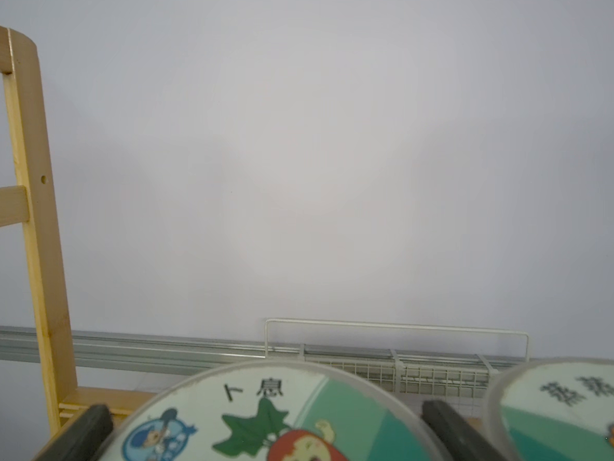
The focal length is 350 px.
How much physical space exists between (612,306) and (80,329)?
0.606 metres

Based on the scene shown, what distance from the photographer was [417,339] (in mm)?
405

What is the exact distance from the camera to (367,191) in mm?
377

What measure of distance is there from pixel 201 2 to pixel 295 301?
0.317 metres

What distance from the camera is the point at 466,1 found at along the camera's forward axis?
34.1 centimetres

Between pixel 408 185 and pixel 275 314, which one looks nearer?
pixel 408 185

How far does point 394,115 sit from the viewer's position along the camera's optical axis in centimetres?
36.1

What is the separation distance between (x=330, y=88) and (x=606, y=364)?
11.96 inches

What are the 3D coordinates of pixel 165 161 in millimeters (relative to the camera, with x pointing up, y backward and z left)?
(74, -381, 163)

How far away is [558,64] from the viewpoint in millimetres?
349

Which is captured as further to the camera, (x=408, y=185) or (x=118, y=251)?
(x=118, y=251)

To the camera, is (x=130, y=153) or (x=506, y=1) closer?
(x=506, y=1)

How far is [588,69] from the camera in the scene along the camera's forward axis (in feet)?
1.148

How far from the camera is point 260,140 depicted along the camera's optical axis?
1.219ft

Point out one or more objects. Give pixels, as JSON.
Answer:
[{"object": "seed container", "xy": [258, 457]}]

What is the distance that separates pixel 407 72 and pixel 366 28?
0.187 ft

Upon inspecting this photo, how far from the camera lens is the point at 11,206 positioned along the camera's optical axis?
0.175 m

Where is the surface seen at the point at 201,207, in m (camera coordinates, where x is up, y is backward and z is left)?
(0.025, -0.389, 0.122)
